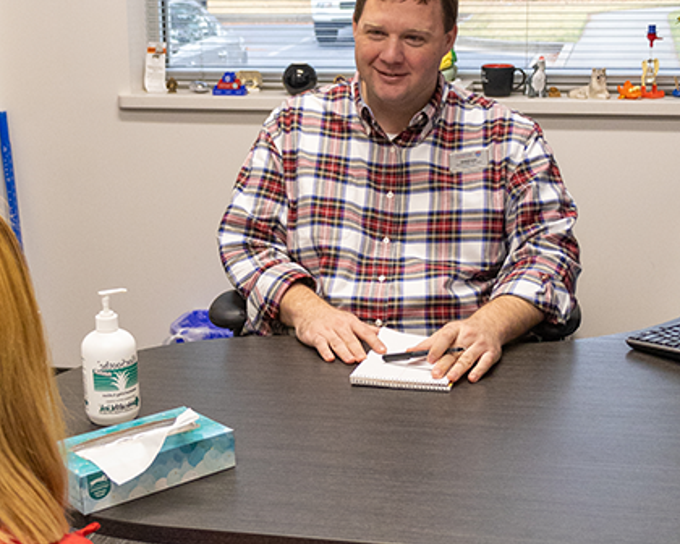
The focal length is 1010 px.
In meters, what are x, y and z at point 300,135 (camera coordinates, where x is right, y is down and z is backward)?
(-0.09, -0.30, -2.19)

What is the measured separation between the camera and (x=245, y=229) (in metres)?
2.11

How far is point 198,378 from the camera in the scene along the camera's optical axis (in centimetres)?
152

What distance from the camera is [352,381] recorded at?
4.90 feet

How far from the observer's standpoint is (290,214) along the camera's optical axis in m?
2.18

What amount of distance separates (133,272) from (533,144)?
192 cm

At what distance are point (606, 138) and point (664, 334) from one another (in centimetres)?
170

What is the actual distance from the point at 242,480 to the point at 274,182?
1.09 m

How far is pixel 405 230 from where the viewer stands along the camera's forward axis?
215cm

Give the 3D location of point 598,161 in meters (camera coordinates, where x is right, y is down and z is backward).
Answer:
(0.83, -0.36, -3.24)

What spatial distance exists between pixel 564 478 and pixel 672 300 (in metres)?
2.32

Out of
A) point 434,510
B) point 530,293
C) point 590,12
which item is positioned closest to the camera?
point 434,510

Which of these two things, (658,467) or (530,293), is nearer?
(658,467)

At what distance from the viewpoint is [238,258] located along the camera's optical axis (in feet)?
6.78

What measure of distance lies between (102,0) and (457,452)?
2.64 m

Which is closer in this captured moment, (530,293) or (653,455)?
(653,455)

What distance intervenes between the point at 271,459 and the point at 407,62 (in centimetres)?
110

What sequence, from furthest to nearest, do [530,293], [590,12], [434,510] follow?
[590,12] → [530,293] → [434,510]

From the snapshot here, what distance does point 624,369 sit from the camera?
5.04 ft

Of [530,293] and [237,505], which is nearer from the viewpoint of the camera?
[237,505]

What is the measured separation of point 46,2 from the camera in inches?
136

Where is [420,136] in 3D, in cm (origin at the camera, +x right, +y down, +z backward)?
(17, -29, -215)

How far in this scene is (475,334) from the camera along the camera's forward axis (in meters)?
1.58
